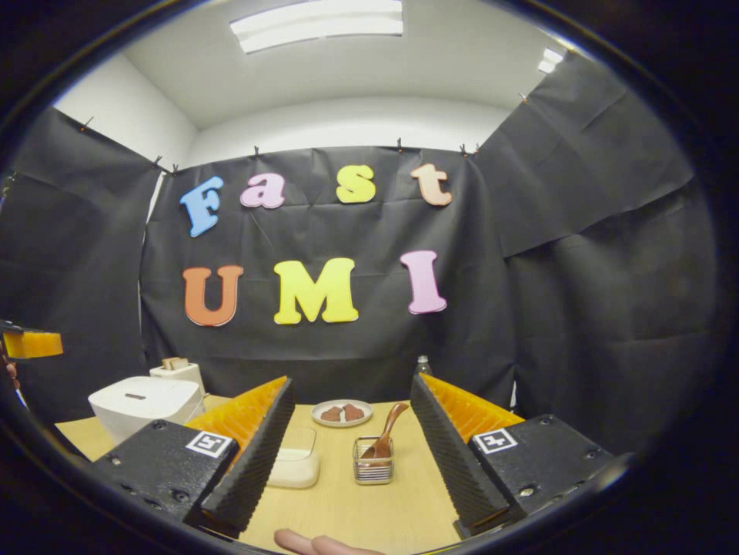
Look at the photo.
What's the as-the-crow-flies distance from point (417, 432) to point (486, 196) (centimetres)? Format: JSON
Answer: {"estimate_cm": 126.2}
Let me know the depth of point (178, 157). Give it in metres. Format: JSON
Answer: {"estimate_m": 1.491}
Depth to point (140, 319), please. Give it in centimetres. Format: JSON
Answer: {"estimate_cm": 72.9}
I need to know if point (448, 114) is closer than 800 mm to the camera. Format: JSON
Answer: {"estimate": false}
